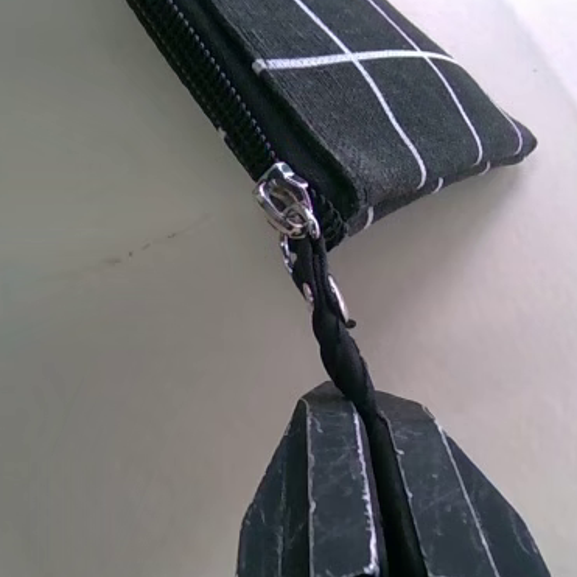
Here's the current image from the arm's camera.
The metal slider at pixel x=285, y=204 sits 10 centimeters from the camera.
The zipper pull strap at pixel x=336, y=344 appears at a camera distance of 9 centimeters.
